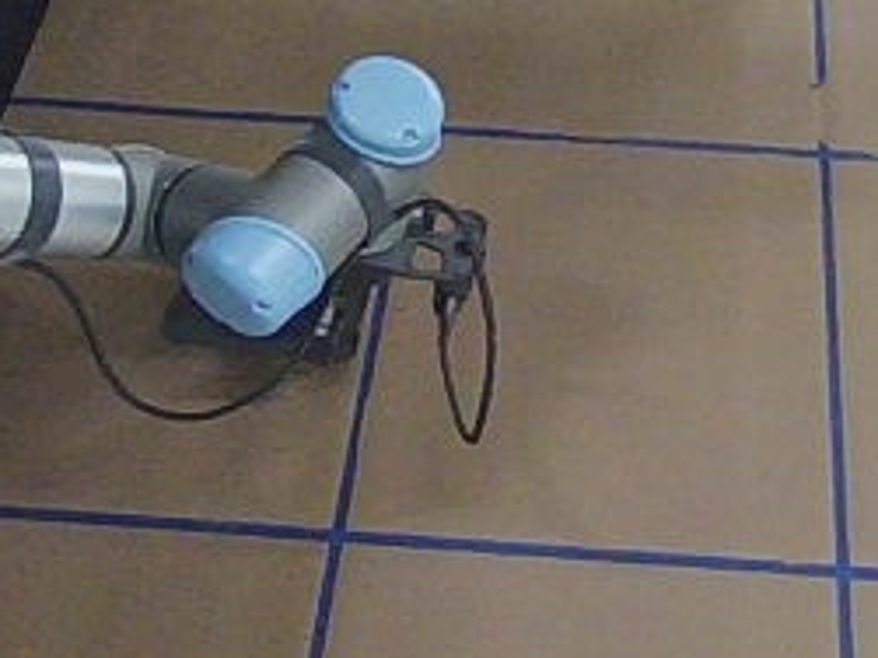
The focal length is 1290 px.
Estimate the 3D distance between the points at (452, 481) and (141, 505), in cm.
25.0
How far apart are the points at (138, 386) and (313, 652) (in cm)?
28.1
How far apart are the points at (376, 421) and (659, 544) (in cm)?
25.7
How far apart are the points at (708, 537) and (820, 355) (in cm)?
19.3
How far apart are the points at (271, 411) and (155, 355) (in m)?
0.122
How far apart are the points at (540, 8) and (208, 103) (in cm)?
34.9
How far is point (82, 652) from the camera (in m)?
0.974
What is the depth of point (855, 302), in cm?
114.6
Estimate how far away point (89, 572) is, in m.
1.007
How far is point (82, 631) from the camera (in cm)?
98.2
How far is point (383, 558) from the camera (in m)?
1.012
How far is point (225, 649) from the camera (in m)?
0.975
